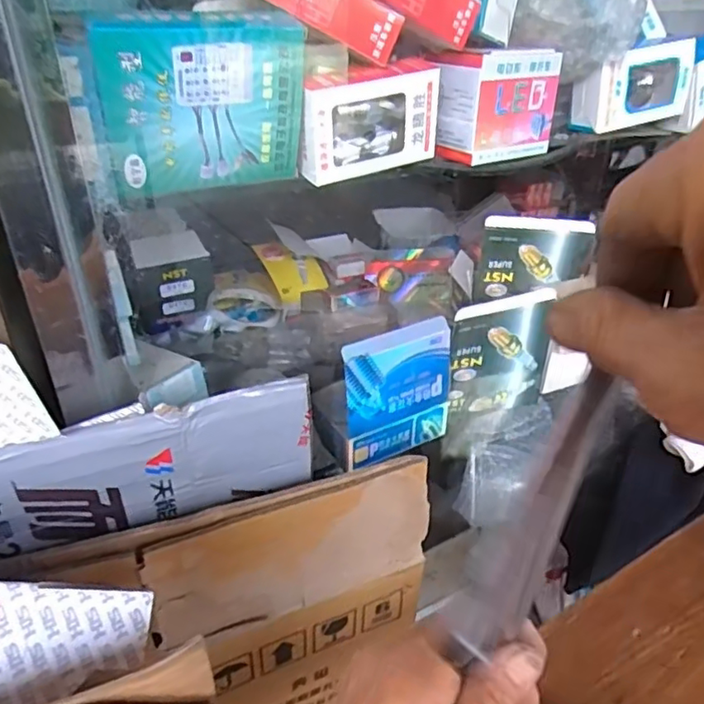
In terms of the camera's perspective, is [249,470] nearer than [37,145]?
No

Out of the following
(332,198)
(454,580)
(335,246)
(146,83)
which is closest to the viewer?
(146,83)

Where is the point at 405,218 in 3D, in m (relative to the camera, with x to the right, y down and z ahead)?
(0.095, -0.237, 1.054)

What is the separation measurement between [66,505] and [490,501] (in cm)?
54.5

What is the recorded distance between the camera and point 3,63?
0.326 meters

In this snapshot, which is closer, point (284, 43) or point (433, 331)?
point (284, 43)

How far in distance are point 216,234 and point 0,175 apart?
124.1 cm

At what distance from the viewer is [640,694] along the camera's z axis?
16.55 inches

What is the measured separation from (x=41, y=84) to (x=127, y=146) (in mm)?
69

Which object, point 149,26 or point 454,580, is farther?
point 454,580

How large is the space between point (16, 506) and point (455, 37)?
46.9 centimetres

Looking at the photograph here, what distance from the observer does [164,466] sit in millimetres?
436

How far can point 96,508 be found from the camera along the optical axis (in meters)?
0.430

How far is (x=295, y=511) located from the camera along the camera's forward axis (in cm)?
46.1

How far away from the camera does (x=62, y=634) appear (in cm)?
28.7

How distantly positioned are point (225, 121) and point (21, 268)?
16.7 cm

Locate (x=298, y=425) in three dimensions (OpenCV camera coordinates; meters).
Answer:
(-0.042, 0.058, 0.465)

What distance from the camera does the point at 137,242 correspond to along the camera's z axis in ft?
2.355

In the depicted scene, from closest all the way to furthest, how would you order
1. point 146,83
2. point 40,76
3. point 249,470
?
point 40,76
point 146,83
point 249,470

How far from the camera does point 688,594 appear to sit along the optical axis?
1.619 feet

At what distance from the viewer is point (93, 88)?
37.4cm

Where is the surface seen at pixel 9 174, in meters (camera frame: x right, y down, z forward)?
(-0.202, -0.104, 0.350)

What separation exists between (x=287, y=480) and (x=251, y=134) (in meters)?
0.271
